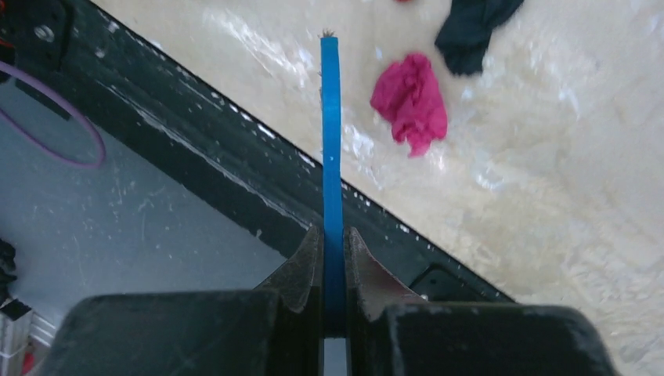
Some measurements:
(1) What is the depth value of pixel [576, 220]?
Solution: Pixel [576, 220] sits about 28.6 centimeters away.
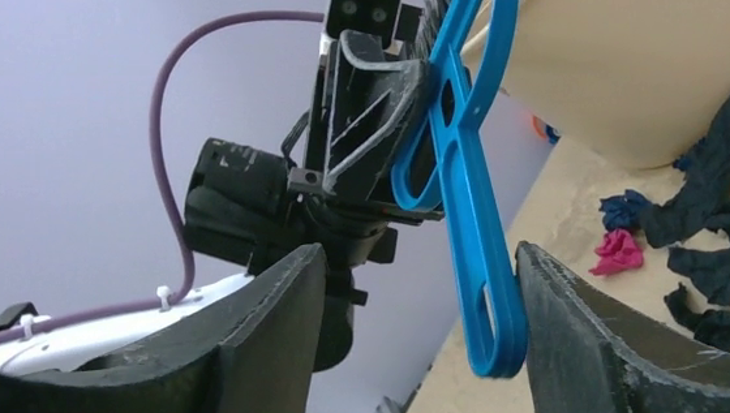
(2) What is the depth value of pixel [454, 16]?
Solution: Pixel [454, 16] sits about 18.7 centimeters away.
